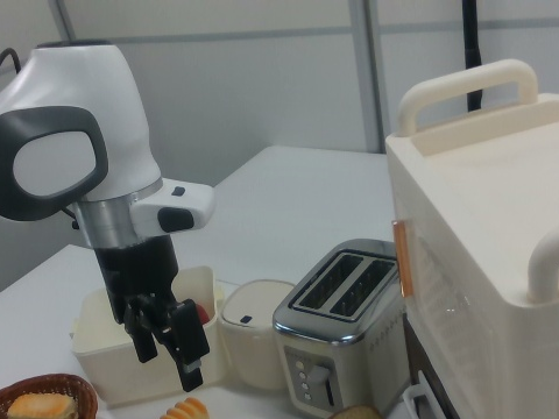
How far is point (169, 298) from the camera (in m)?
0.688
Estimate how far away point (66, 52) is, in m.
0.574
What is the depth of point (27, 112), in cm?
55.3
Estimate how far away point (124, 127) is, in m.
0.608
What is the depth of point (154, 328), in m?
0.694
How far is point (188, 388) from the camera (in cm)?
71.3
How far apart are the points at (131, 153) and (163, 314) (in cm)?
16.0
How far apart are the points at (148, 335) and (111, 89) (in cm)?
29.0
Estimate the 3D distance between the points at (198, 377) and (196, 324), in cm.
6.6
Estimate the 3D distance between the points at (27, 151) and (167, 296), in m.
0.204
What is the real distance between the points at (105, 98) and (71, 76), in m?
0.032
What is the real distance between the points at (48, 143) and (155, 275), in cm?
17.2
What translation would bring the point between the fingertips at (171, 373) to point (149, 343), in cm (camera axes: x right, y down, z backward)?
-2.7, -2.9, -2.7
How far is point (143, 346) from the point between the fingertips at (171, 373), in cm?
4.8
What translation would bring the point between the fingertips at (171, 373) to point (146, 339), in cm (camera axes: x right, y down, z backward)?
-3.1, -3.4, -2.2
